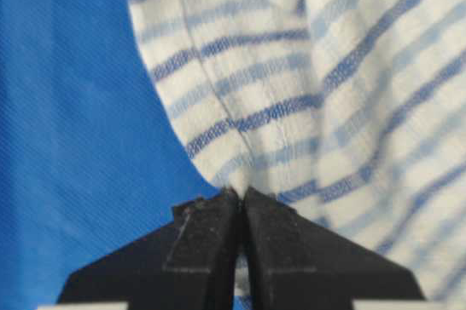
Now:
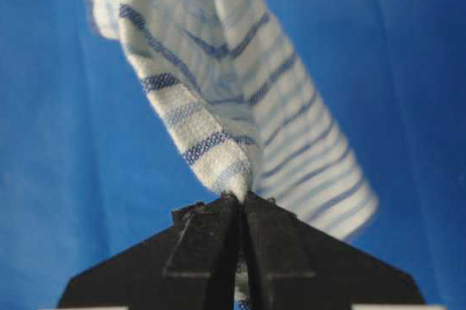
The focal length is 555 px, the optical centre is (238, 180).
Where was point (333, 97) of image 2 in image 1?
out of view
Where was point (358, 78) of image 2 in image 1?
out of view
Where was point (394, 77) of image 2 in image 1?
out of view
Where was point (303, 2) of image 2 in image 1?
out of view
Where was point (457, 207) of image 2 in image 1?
out of view
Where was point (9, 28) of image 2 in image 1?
out of view
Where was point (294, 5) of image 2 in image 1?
out of view
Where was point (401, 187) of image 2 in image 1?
out of view
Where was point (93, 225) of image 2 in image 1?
out of view
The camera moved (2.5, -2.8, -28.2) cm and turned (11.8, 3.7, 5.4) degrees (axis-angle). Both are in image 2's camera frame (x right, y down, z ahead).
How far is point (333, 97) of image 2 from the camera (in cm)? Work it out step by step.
Match in image 1: out of view, so can't triangulate
Depth by eye ≈ 39.0 cm
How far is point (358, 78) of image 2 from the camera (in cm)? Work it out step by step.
Match in image 1: out of view, so can't triangulate
Depth by eye ≈ 39.0 cm
